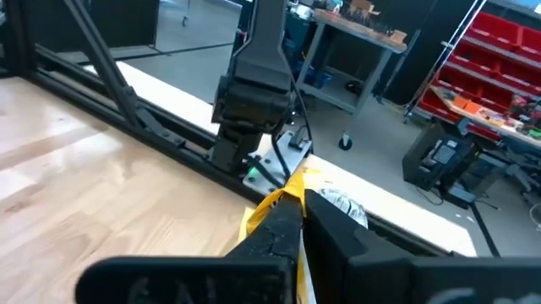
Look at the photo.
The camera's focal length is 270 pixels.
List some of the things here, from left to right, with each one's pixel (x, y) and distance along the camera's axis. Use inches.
metal workbench: [334, 93], 104.2 in
cardboard box: [399, 36], 83.6 in
red storage bin: [430, 102], 139.1 in
black computer tower: [440, 147], 87.6 in
red storage bin: [467, 86], 135.6 in
red storage bin: [472, 57], 131.2 in
black computer tower: [477, 171], 89.4 in
red storage bin: [478, 129], 95.2 in
red storage bin: [495, 31], 126.2 in
storage rack: [496, 58], 128.1 in
red storage bin: [497, 99], 132.9 in
red storage bin: [518, 76], 127.5 in
red storage bin: [536, 90], 125.0 in

